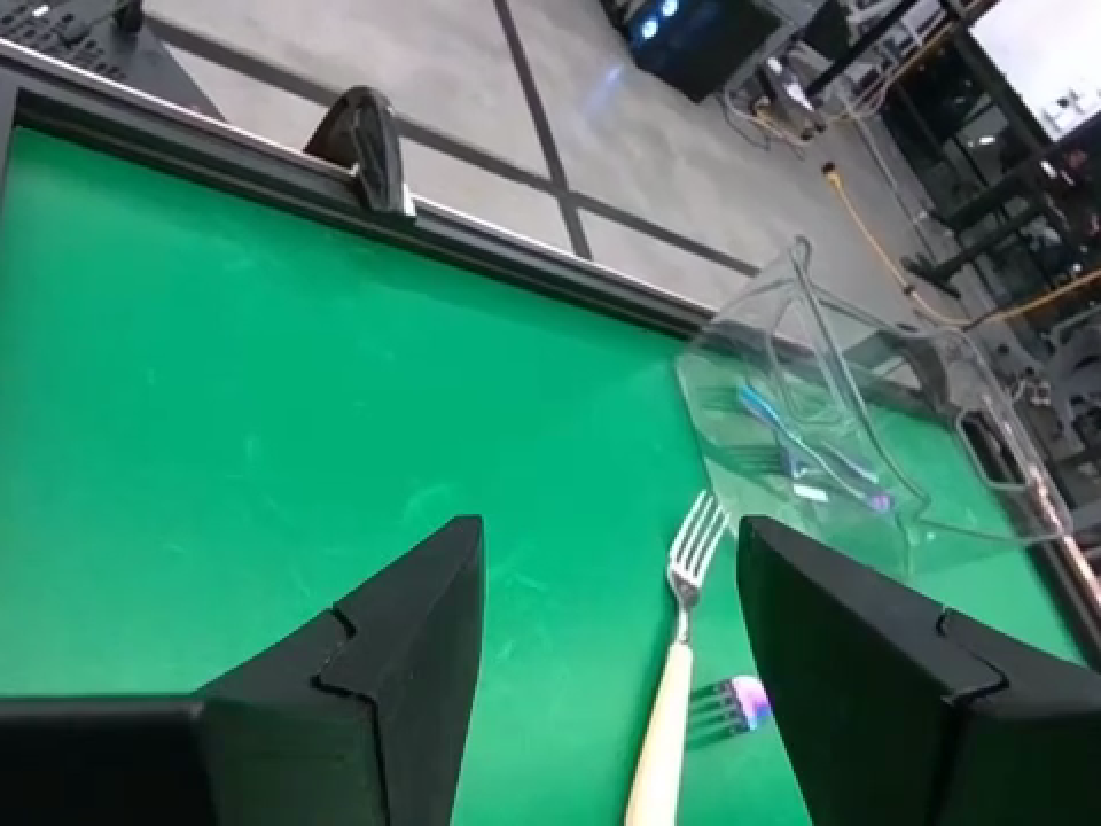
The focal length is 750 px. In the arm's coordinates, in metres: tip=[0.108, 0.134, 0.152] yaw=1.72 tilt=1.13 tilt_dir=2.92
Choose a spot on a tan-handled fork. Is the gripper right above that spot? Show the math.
Tan-handled fork: at (691, 551)
Going straight down, the gripper lands at: (237, 759)
Gap right in the image ≈ 0.204 m
Gap up in the image ≈ 0.130 m
Image right, in the arm's axes = (cos(yaw), sin(yaw)) = (cos(1.72), sin(1.72)) = (-0.149, 0.989)
Image up, in the arm's axes = (-sin(yaw), cos(yaw)) = (-0.989, -0.149)
Move = gap right × image right + gap up × image up = 0.204 × (-0.149, 0.989) + 0.130 × (-0.989, -0.149) = (-0.159, 0.182) m
Target = tip + move = (0.108, 0.134) + (-0.159, 0.182) = (-0.051, 0.316) m
Distance to move = √((-0.159)² + 0.182²) = 0.242 m
Lined up (within 0.02 m)? 0.242 ≥ 0.02, so no
